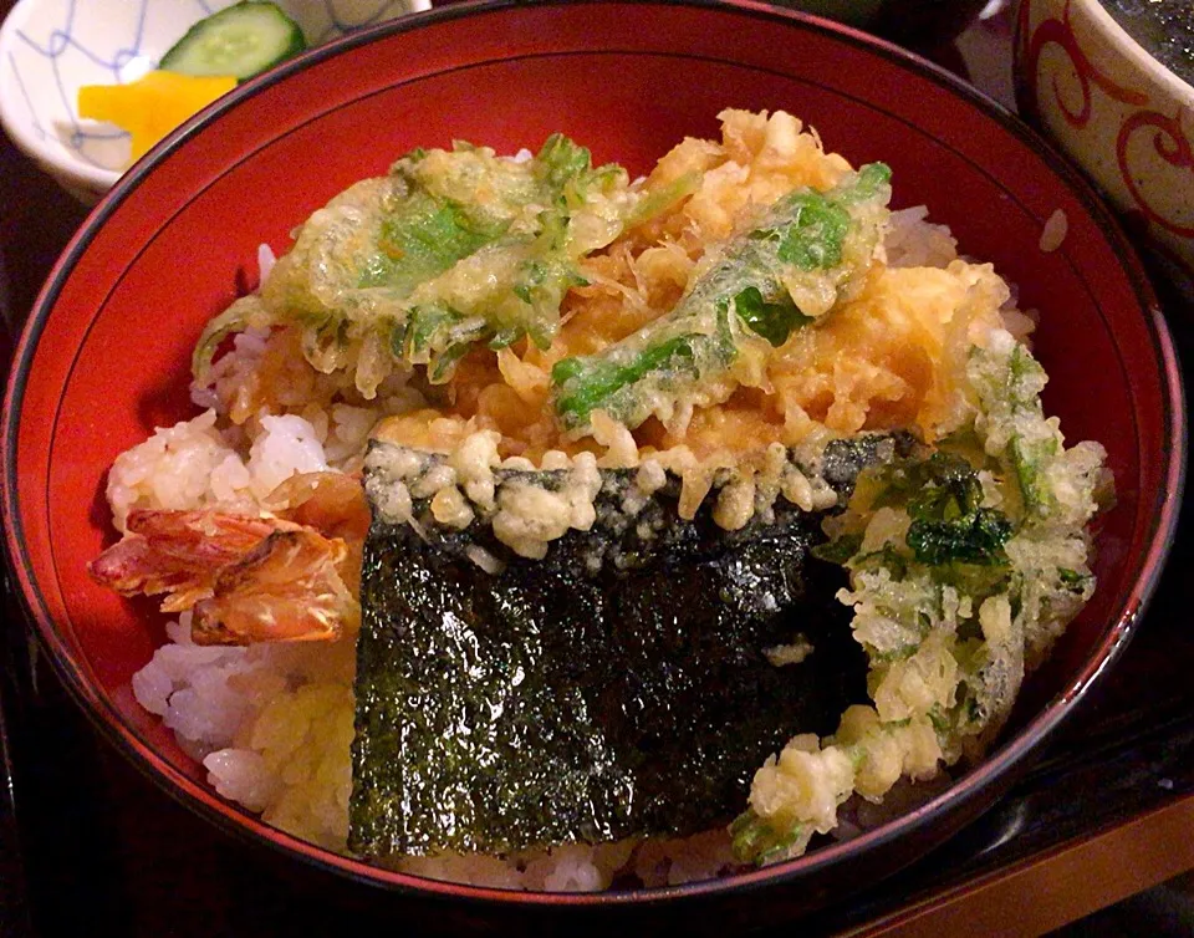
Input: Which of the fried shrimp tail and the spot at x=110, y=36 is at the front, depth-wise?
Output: The fried shrimp tail.
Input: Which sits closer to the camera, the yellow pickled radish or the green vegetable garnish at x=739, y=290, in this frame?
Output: The green vegetable garnish.
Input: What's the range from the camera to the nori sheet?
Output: Approx. 21.3 centimetres.
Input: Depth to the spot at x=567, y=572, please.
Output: Approx. 21.4 centimetres.
